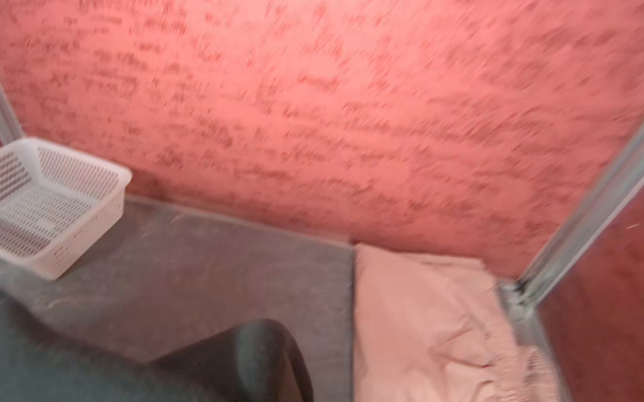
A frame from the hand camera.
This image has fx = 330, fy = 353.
point (x=274, y=298) range from camera: 24.0 inches
measured distance point (x=547, y=331) to point (x=501, y=125): 15.2 inches
shallower of point (x=327, y=138) and point (x=547, y=331): Point (x=327, y=138)
point (x=253, y=214) depth value: 29.5 inches
